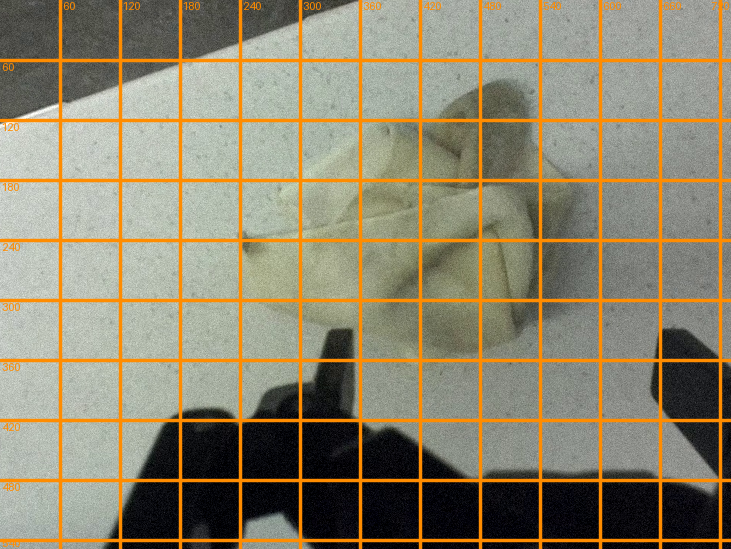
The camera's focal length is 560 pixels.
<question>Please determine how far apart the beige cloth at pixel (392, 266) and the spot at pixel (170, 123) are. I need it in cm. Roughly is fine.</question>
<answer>15 centimeters</answer>
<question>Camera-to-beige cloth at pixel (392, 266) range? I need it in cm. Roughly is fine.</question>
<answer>33 centimeters</answer>
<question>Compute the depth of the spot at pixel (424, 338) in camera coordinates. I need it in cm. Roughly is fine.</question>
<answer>35 centimeters</answer>
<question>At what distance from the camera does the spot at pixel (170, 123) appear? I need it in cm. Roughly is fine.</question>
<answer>31 centimeters</answer>
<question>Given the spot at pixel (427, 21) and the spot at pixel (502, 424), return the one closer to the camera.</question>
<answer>the spot at pixel (427, 21)</answer>
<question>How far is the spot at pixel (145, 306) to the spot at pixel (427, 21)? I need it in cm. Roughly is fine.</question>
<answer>23 centimeters</answer>
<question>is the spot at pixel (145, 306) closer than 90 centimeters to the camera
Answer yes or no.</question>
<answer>yes</answer>
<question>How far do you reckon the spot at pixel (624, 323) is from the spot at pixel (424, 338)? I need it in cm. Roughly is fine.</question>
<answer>12 centimeters</answer>
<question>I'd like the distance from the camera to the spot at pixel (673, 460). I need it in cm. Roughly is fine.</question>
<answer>38 centimeters</answer>
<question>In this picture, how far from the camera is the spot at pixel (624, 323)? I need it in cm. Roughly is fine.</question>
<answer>34 centimeters</answer>
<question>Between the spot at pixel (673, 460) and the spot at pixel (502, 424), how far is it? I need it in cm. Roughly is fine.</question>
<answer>12 centimeters</answer>
